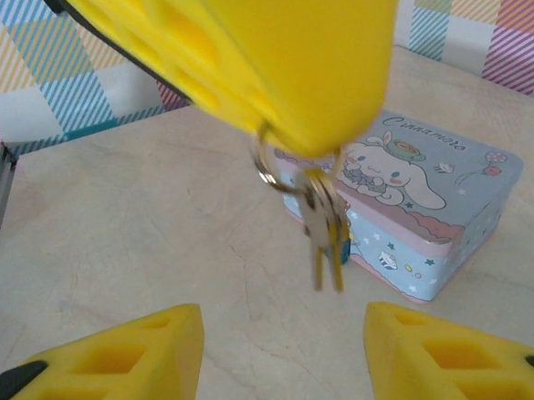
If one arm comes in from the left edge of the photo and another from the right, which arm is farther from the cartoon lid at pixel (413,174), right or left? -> left
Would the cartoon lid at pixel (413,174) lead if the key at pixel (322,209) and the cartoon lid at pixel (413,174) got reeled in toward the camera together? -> no
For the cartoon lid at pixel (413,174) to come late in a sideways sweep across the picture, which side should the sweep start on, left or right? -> left
